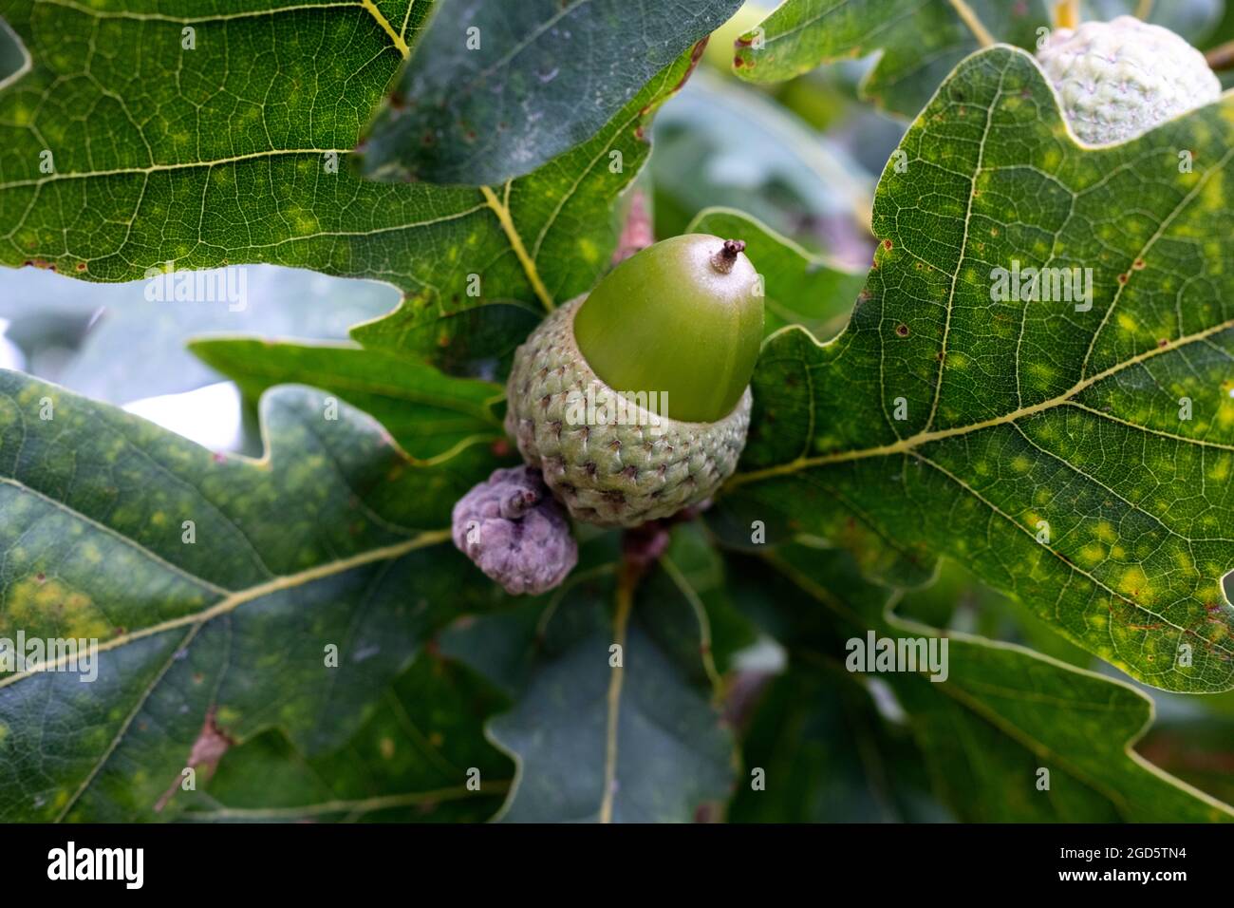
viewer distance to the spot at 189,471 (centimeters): 15.0
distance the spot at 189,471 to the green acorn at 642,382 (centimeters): 4.4
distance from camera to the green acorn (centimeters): 13.4
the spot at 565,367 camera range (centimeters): 13.8
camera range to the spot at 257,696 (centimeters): 15.3
